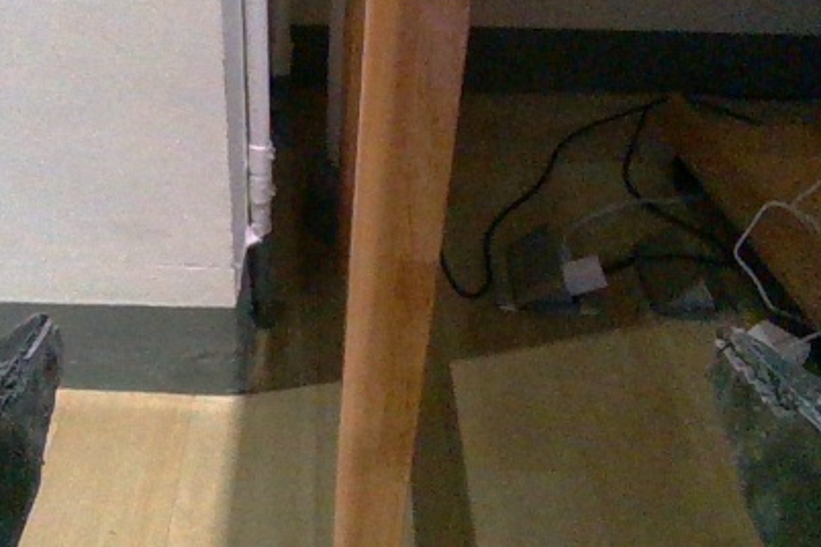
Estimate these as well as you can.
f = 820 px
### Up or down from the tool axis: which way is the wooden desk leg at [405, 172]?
down

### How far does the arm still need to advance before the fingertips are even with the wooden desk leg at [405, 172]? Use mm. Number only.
218

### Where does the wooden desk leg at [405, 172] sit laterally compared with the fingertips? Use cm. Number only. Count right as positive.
+3.0

